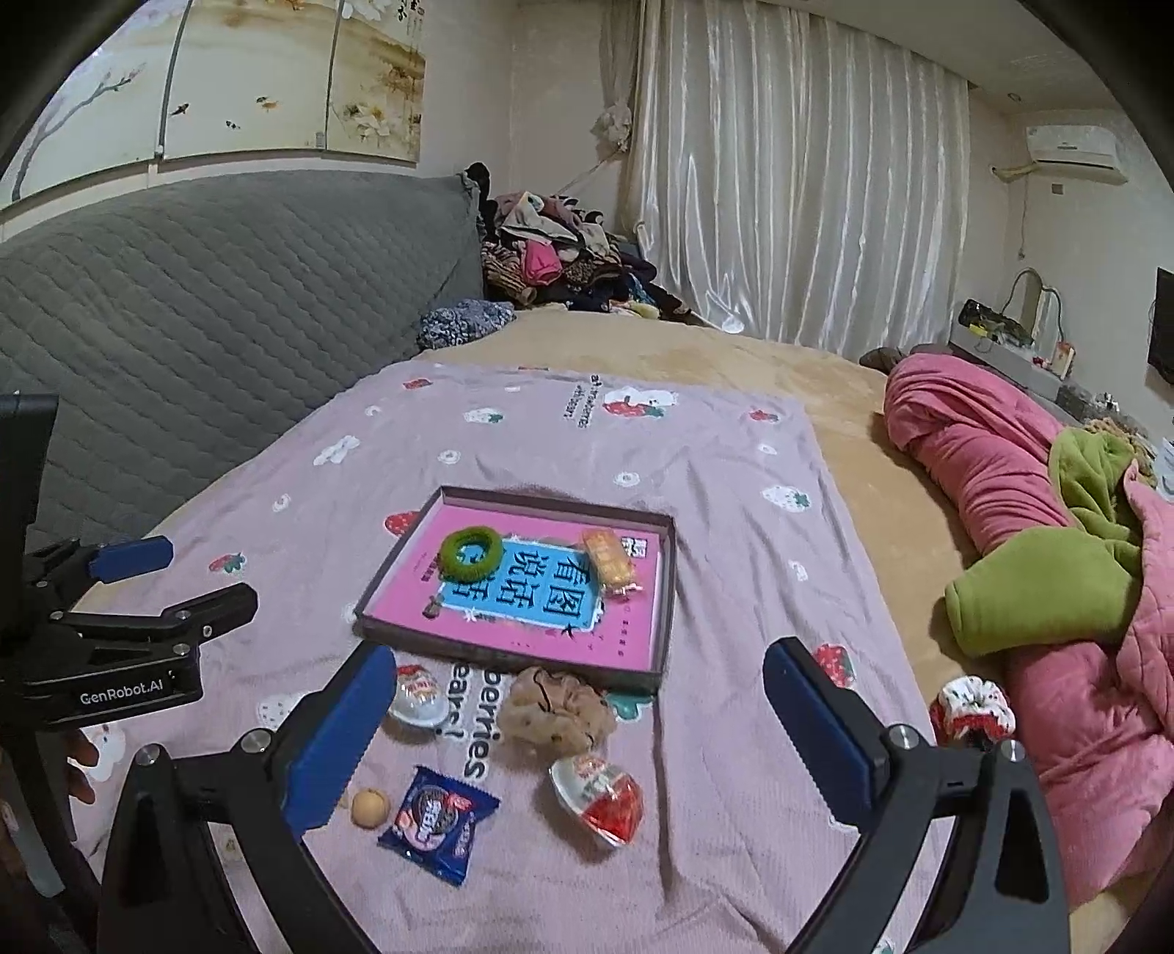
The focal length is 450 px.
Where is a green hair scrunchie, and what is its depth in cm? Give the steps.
Location: (486, 538)
Edges: (438, 554), (503, 554)
Apparent size = 503 - 438 = 65 px
True size ≈ 7.4 cm
Depth = focal length · true size / apparent size = 450 · 7.4 / 65 = 51.2 cm
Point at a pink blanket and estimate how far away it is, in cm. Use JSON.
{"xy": [931, 402], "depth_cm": 66.2}
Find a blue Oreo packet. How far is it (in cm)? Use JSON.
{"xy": [434, 826], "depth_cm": 24.2}
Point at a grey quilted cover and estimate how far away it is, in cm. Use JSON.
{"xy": [271, 293], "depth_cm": 69.7}
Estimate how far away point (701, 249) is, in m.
2.123
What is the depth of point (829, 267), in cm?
207.2
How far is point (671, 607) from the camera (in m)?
0.429
